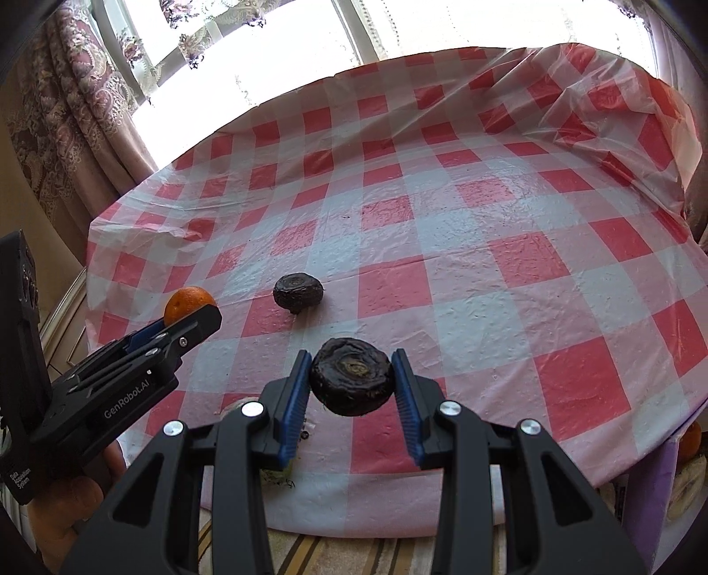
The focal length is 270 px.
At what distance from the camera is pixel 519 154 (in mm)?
297

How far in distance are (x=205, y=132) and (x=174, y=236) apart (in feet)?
1.162

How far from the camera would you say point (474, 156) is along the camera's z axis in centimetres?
32.4

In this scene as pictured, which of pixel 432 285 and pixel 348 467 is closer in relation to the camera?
pixel 348 467

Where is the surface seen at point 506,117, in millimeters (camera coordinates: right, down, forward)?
(259, -293, 336)

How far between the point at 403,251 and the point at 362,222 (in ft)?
0.250

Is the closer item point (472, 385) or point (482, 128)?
point (472, 385)

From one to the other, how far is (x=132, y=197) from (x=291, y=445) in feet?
1.954

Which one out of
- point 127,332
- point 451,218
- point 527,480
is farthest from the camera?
point 127,332

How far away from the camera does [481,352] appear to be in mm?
150

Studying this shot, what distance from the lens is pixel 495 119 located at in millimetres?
355

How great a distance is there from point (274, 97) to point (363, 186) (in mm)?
340

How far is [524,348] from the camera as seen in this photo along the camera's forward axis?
0.459 ft

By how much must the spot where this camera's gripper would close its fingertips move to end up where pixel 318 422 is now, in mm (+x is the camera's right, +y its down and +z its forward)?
(-23, 46, 27)

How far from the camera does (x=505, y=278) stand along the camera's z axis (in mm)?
178

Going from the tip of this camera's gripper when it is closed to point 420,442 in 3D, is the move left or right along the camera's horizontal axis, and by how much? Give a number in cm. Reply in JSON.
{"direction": "right", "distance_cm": 1.8}

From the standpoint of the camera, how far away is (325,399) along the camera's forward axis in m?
0.102

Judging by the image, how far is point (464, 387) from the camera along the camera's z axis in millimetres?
140

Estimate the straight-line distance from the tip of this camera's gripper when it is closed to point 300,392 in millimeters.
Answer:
41

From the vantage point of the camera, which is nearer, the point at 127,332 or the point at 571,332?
the point at 571,332

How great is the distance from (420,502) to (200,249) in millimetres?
469

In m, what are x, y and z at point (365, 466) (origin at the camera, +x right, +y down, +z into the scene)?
(0.007, 0.097, 0.128)

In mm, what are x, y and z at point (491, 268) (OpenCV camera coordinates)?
(106, -18, 189)

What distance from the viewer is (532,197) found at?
22.7cm

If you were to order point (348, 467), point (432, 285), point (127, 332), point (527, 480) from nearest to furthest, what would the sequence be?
1. point (527, 480)
2. point (348, 467)
3. point (432, 285)
4. point (127, 332)

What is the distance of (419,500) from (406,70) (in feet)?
2.011

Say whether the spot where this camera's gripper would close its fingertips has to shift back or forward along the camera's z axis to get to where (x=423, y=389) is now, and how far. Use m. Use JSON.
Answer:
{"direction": "back", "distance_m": 0.039}
